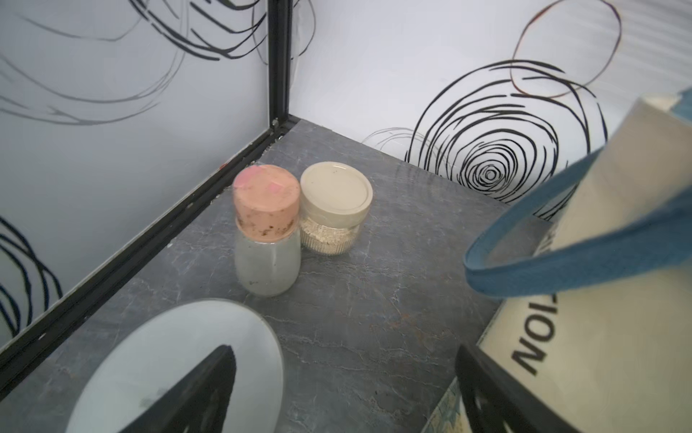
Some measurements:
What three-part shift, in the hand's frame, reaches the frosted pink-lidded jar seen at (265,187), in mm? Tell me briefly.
57 millimetres to the left, 28 millimetres up and 105 millimetres forward from the fingertips.
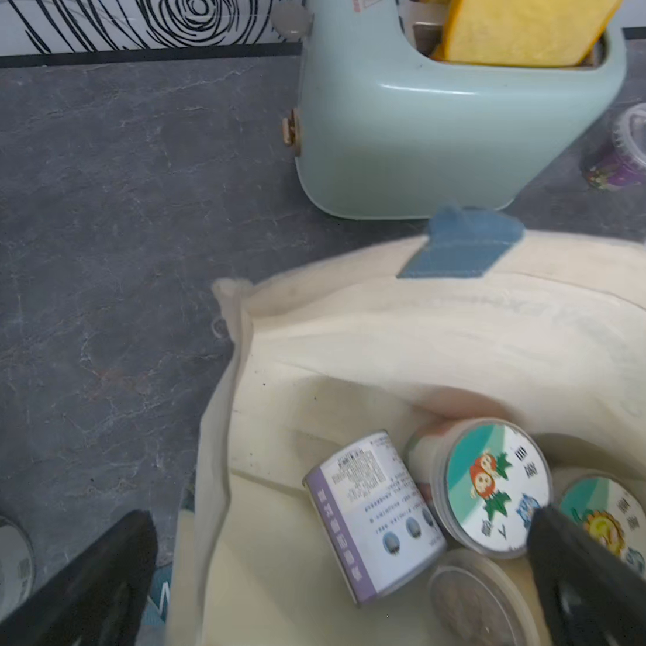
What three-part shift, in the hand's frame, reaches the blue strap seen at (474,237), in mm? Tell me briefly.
47 millimetres to the right, 46 millimetres up and 72 millimetres forward from the fingertips.
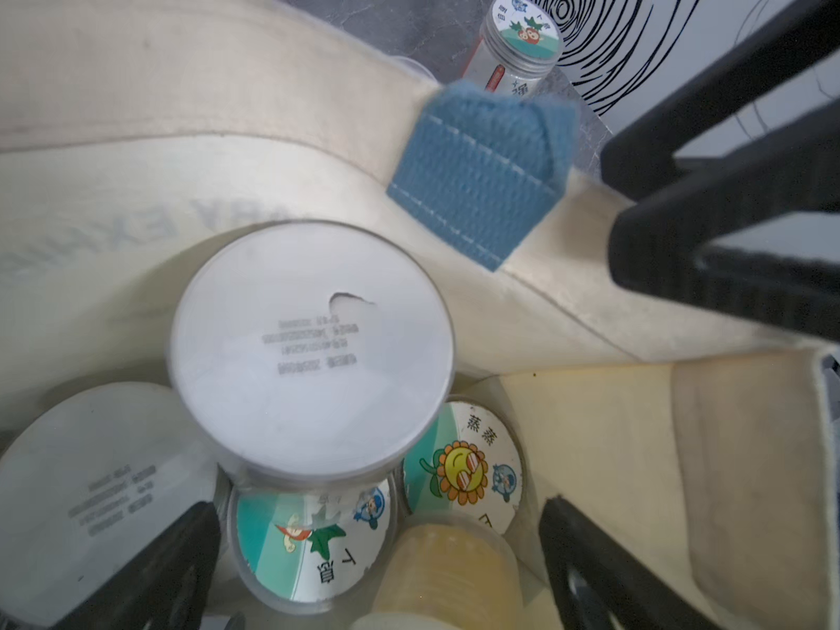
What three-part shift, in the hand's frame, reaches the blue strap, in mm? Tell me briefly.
26 millimetres to the right, 78 millimetres up and 33 millimetres forward from the fingertips.
